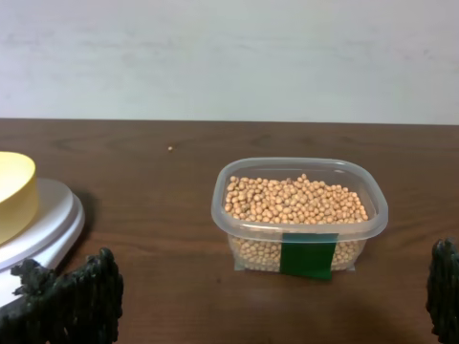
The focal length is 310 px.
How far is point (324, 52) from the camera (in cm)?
55.3
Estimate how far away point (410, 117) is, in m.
0.62
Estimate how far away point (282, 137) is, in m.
0.56
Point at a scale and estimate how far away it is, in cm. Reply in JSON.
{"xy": [35, 234], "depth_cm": 27.9}
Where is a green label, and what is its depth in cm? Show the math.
Pixel: (306, 255)
Opposite edges: (281, 253), (332, 257)
Size in the image = √((332 − 281)² + (257 − 253)²) = 51 px
True size ≈ 4.4 cm
Distance from the camera = focal length × true size / size in the image = 310 × 4.4 / 51 = 26.7 cm
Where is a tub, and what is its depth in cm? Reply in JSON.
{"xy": [295, 210], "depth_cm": 28.8}
